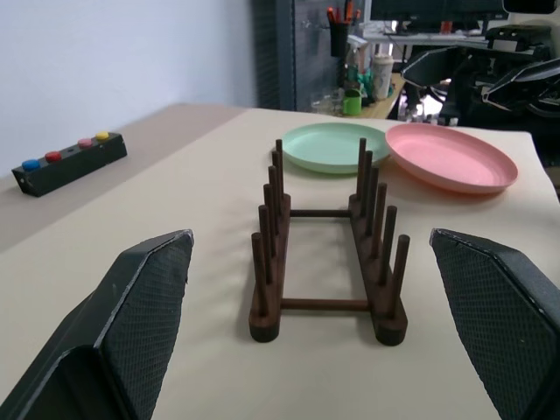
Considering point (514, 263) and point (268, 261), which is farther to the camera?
point (268, 261)

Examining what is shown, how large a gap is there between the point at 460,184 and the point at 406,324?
25.9cm

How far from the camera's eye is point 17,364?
262 millimetres

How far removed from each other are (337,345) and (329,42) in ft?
4.324

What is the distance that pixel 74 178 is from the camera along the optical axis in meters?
0.553

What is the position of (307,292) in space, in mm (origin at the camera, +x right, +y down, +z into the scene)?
(22, 70, 313)

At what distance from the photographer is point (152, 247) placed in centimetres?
8.1

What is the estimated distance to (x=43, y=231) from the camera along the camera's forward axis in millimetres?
426

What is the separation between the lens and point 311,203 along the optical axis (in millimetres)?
454

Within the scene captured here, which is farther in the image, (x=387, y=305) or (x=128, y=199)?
(x=128, y=199)

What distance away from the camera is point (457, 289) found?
8.9cm

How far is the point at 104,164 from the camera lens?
1.955ft

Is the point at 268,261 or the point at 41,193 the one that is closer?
the point at 268,261

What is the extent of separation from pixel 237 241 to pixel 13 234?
28.8 centimetres

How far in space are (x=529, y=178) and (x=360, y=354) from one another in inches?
16.35

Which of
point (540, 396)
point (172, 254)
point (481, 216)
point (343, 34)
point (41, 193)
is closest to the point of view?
point (540, 396)

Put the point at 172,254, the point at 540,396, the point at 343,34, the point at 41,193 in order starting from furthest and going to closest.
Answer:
the point at 343,34 > the point at 41,193 > the point at 172,254 > the point at 540,396

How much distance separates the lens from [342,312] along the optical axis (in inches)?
11.50

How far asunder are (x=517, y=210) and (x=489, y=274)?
1.403ft

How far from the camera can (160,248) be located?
0.082 m

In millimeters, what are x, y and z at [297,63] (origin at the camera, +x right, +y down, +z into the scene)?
(46, -497, 1123)

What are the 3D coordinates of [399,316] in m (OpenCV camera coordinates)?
(0.091, 0.079, 0.271)

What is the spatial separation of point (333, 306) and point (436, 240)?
20.6 centimetres
